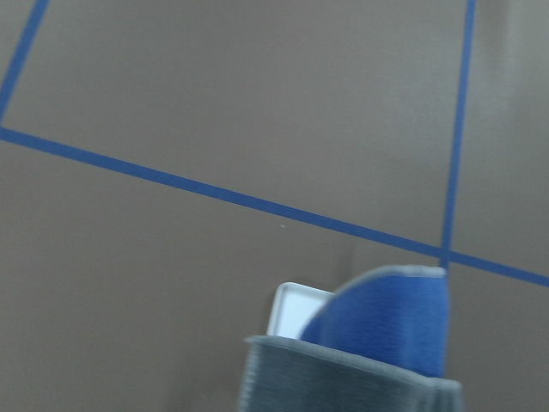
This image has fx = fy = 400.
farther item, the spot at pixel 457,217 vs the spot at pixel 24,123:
The spot at pixel 457,217
